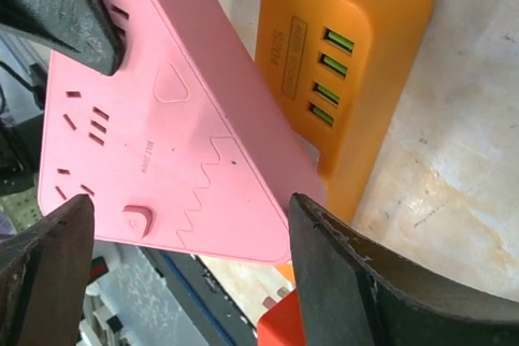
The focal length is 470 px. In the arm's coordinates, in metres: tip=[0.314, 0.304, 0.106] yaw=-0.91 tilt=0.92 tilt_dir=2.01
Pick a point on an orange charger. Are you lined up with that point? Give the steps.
Orange charger: at (345, 16)
Spot straight below the gripper: (228, 181)
Gap right in the picture ≈ 0.005 m
Gap up in the picture ≈ 0.051 m
Picture right, in the arm's axes = (cos(yaw), sin(yaw)) = (cos(-0.91), sin(-0.91)) = (0.614, -0.790)
Picture up, in the arm's axes = (-sin(yaw), cos(yaw)) = (0.790, 0.614)
Move = gap right × picture right + gap up × picture up = 0.005 × (0.614, -0.790) + 0.051 × (0.790, 0.614) = (0.043, 0.027) m
New position = tip + move = (0.314, 0.304) + (0.043, 0.027) = (0.357, 0.331) m
Length of the move = √(0.043² + 0.027²) = 0.051 m
Lined up (within 0.02 m)? 0.051 ≥ 0.02, so no
